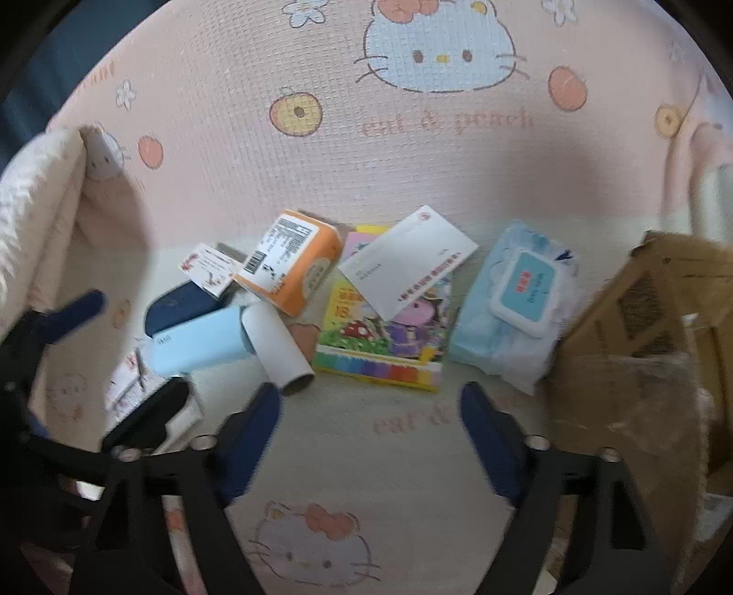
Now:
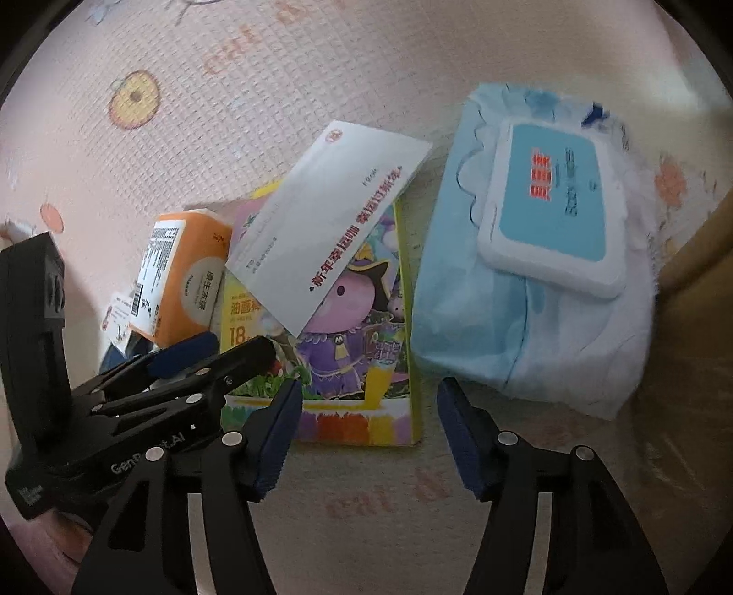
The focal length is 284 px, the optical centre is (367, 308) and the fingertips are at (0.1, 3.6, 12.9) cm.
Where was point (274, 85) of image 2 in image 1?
[400, 165]
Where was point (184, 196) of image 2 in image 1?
[303, 203]
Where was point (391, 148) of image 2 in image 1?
[456, 240]
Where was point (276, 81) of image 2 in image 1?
[403, 164]
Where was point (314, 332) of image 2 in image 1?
[397, 322]
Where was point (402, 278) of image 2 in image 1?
[449, 308]
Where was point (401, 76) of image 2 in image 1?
[474, 192]
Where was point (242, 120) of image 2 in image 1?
[370, 176]
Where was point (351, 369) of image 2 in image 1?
[414, 344]
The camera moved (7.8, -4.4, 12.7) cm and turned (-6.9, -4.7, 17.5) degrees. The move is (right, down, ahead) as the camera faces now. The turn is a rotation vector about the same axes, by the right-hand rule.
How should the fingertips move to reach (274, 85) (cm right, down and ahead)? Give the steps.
Same point in image 1: (400, 165)
Lens distortion: too large to triangulate
Estimated depth ≈ 16.1 cm
Right of the camera ≈ -7.2 cm
Down from the camera ≈ -17.4 cm
Offset = (right, down, depth) - fingertips = (-7.2, -17.4, 16.1) - (0.1, 3.6, 12.9) = (-7.3, -21.0, 3.2) cm
Would closing now pinch that exact spot? no
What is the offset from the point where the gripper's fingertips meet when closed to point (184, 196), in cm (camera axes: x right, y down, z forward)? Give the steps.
Same point in image 1: (303, 203)
Lens distortion: too large to triangulate
Estimated depth ≈ 22.2 cm
Right of the camera ≈ -18.1 cm
Down from the camera ≈ -11.1 cm
Offset = (right, down, depth) - fingertips = (-18.1, -11.1, 22.2) - (0.1, 3.6, 12.9) = (-18.2, -14.7, 9.3) cm
Would closing now pinch that exact spot? no
